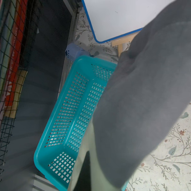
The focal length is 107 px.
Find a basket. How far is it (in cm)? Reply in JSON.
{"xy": [58, 115], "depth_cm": 34.1}
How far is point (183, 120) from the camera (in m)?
0.319
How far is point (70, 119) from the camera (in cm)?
40.0
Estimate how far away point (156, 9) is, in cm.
26.7
